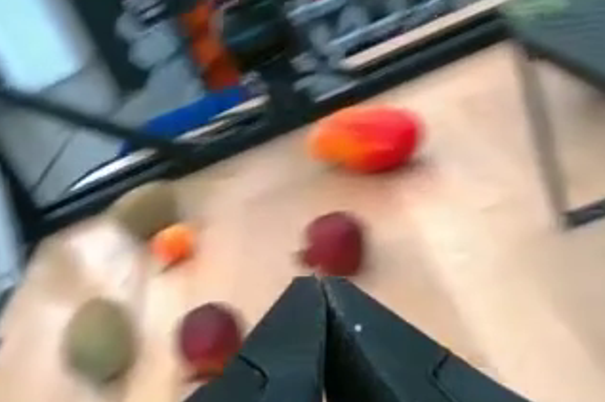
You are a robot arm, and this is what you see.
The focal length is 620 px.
**Question:** Scanning sideways across the image, starting from which edge, left or right, would the orange-red fruit at (208, 336) turn up later?
**Answer:** Right

**Question:** From the camera's view, which side of the orange-red fruit at (208, 336) faces away from the brownish oval fruit at (98, 336), right or left, so a sideways reach there won't hit the brownish oval fruit at (98, 336)?
**Answer:** Right

